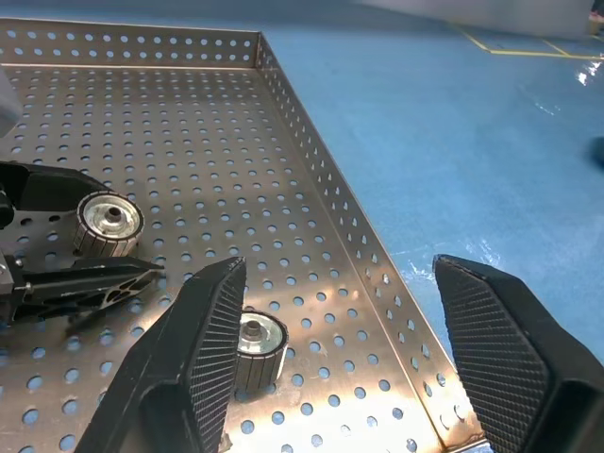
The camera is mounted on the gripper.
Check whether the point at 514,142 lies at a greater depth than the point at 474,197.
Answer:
yes
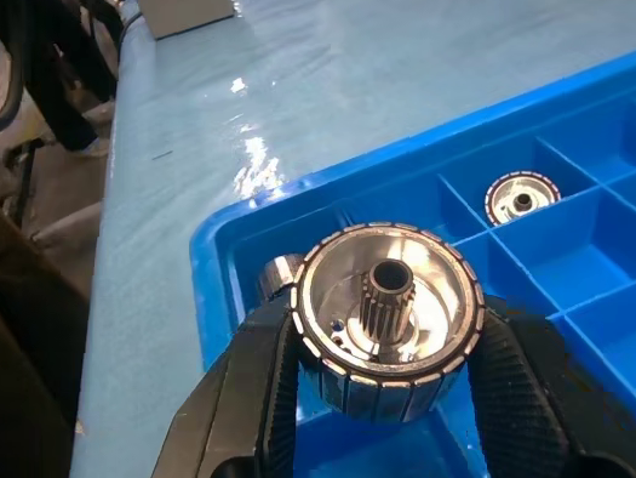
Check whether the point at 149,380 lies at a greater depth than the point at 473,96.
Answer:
no
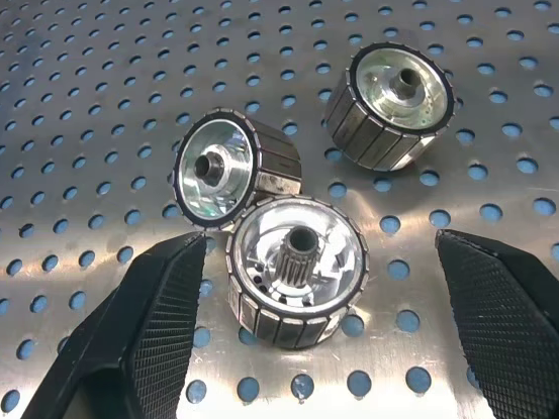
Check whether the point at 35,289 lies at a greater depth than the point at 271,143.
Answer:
yes
